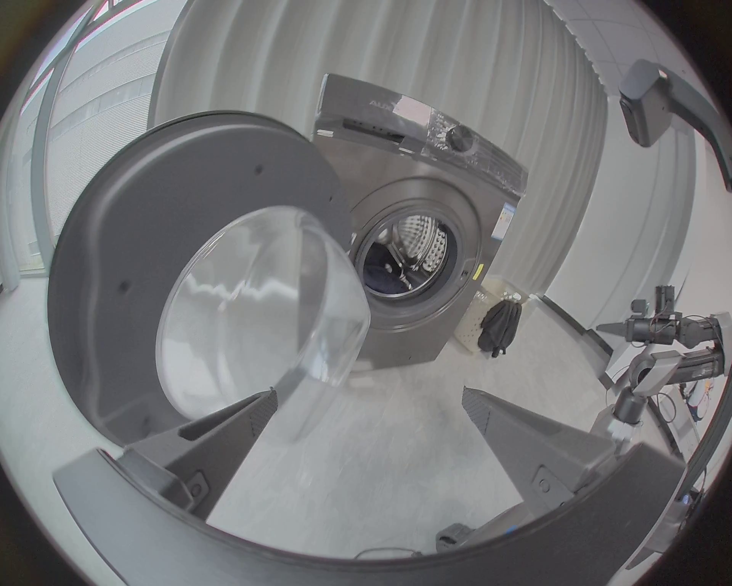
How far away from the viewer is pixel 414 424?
1.959 ft

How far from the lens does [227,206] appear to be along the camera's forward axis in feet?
0.397

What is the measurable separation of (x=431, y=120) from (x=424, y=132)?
0.111ft

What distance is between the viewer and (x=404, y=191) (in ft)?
1.301

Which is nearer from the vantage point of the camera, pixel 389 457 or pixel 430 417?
pixel 389 457

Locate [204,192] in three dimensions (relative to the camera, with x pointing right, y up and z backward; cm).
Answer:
(-10.6, 6.6, -9.8)

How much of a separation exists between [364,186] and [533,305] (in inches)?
93.89

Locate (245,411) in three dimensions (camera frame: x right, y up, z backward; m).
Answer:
(-0.052, -0.052, -0.070)

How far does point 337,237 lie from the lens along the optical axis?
0.318 meters

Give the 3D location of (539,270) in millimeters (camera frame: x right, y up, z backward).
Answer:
(1843, 236, -1667)

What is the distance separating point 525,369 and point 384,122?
4.407 feet

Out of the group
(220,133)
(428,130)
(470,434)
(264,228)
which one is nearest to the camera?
(220,133)

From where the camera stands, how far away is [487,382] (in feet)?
2.662

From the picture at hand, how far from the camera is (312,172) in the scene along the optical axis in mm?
193

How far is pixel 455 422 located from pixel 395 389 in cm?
26.5

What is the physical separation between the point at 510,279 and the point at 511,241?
0.457 m

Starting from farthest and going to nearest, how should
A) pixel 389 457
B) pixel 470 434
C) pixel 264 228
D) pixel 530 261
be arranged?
pixel 530 261, pixel 470 434, pixel 389 457, pixel 264 228

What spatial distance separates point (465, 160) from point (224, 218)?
0.473 meters

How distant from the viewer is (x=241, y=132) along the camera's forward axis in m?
0.100

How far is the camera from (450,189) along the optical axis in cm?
41.0

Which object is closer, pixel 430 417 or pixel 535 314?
pixel 430 417

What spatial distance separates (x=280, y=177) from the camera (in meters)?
0.155
